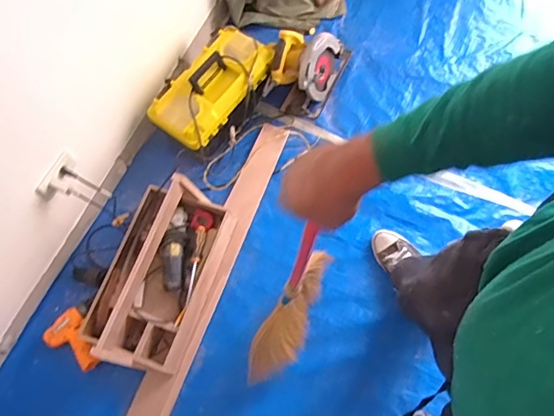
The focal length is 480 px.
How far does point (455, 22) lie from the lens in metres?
1.659

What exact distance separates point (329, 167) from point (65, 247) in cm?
113.6

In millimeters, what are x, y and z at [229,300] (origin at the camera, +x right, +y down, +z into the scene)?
(-133, 258, 1353)

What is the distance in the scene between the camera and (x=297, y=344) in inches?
49.11

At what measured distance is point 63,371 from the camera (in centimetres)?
131.2

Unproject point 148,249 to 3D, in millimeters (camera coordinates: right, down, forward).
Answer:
(-342, 111, 1286)

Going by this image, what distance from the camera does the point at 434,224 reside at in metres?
1.421

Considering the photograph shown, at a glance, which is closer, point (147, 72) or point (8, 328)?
point (8, 328)

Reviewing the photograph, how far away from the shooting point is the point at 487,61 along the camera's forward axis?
5.253 feet

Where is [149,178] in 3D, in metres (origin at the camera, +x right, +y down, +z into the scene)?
(-0.393, -0.092, 1.492)

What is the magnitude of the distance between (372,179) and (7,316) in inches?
47.76

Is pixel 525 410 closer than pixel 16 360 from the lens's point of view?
Yes

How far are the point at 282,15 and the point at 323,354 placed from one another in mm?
1115

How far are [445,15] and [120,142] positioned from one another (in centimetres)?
117.2

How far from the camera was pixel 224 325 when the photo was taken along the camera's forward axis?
1.339 meters

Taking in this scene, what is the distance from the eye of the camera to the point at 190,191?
1.334 meters

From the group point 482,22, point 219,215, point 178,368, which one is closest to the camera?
point 178,368

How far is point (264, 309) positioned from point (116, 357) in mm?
416

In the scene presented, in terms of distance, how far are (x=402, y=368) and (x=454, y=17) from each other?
1.187m

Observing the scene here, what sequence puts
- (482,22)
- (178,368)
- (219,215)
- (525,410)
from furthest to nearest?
(482,22) > (219,215) > (178,368) > (525,410)

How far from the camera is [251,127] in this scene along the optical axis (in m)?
1.538

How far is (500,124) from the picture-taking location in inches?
14.69

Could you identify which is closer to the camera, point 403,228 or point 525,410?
point 525,410
